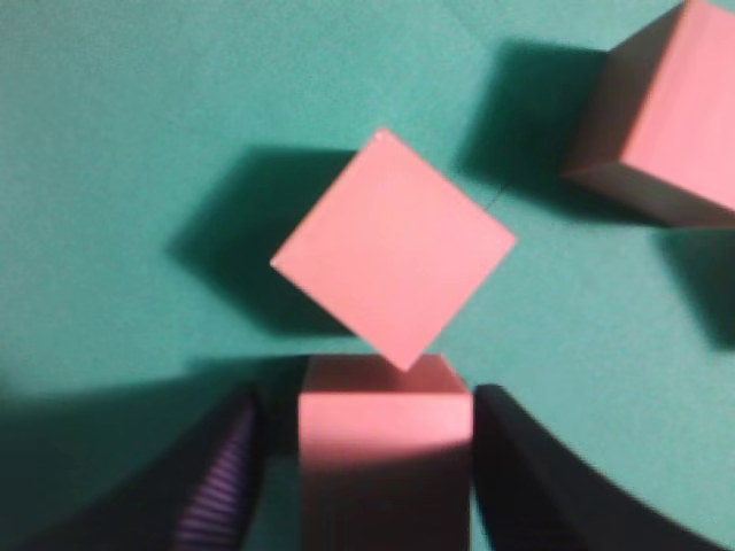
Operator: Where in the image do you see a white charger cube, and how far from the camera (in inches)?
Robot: not in this picture
Operator: Kindly provide the distance between pixel [144, 394] and the neighbour cube seen at [393, 255]. In inches, please.
Robot: 2.7in
